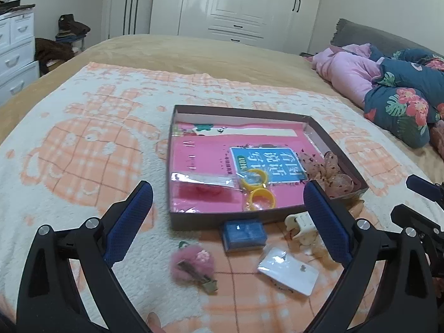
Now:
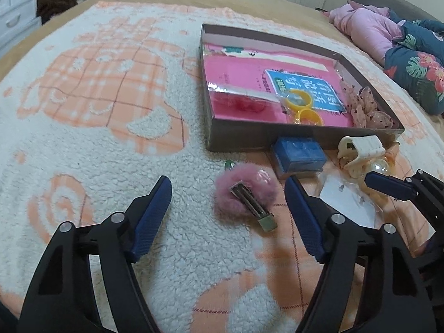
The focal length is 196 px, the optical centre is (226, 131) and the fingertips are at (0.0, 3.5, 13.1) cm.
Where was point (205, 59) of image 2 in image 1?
[176, 143]
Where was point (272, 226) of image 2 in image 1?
[213, 289]
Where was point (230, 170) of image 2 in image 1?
[181, 249]
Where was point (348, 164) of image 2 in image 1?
[295, 236]
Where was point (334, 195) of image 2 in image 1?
[274, 265]
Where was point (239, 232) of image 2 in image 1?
[190, 291]
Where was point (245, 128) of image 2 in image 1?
[197, 216]
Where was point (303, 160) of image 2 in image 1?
[243, 241]
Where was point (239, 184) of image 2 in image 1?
[183, 262]
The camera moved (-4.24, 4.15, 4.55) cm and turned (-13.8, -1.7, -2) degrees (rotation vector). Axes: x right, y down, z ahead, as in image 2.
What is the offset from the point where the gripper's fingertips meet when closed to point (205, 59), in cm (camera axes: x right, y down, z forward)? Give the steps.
Same point in image 1: (176, 143)
Lens distortion: too large to triangulate
Depth by eye: about 27.2 cm
Right of the camera: about -3.1 cm
Down from the camera: about -10.5 cm
Offset = (right, down, depth) - fingertips = (-3.1, -10.5, 27.2) - (0.0, 3.5, 13.1) = (-3.1, -14.0, 14.1) cm
Is that point where the fingertips would close? no
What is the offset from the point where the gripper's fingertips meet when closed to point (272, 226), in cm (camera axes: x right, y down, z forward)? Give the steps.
Same point in image 1: (213, 289)
Lens distortion: too large to triangulate
Depth by eye: about 11.7 cm
Right of the camera: about 3.1 cm
Down from the camera: about 6.4 cm
Offset = (right, down, depth) - fingertips = (3.1, 6.4, 11.7) - (0.0, 3.5, 13.1) = (3.1, 2.9, -1.4) cm
Is that point where the fingertips would close? no
